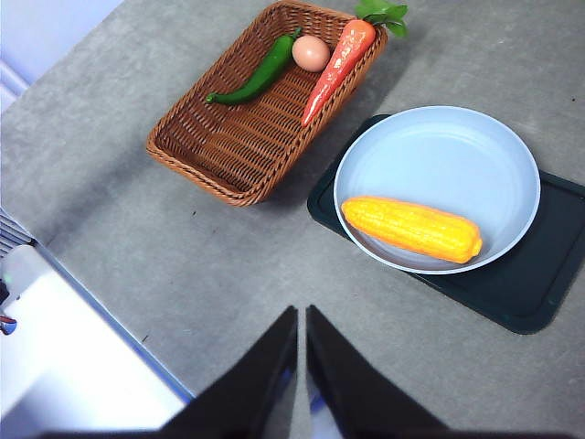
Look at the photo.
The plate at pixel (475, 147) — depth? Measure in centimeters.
The depth is 45.1 cm.

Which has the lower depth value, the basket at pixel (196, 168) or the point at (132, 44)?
That's the basket at pixel (196, 168).

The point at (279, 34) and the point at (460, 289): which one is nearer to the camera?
The nearer one is the point at (460, 289).

